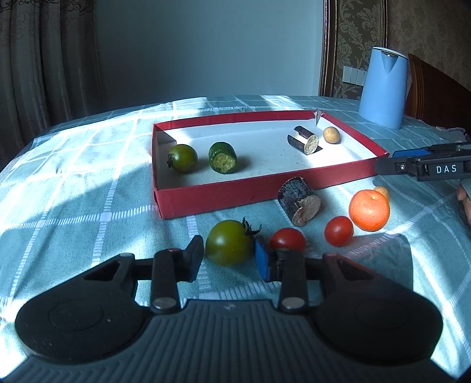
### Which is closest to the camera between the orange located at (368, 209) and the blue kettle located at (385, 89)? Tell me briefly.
It's the orange.

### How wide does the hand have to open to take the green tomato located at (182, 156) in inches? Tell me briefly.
1.4 inches or so.

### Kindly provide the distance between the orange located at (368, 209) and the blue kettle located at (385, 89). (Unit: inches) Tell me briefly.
It comes to 20.1 inches.

